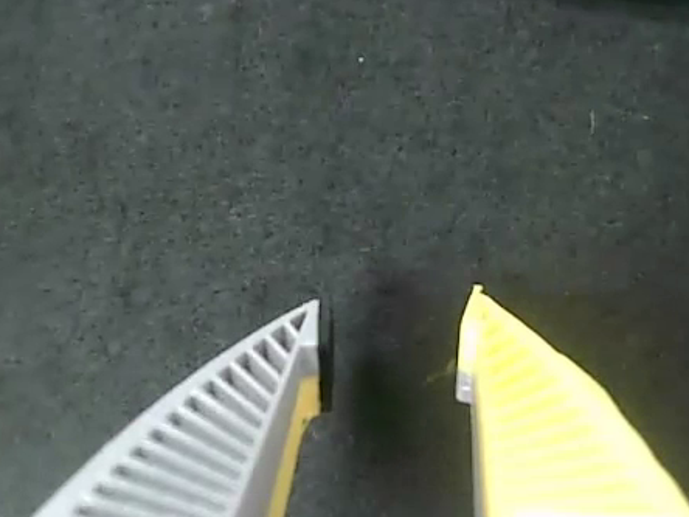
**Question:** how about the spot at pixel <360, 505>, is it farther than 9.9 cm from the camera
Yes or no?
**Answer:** yes

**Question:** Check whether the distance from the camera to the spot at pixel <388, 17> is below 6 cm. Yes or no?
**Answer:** no

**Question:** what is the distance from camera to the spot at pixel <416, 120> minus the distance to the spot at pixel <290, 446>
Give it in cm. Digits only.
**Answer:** 3.0

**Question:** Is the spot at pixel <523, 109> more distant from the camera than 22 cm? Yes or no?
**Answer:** no

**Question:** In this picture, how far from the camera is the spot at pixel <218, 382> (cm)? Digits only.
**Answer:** 10.3

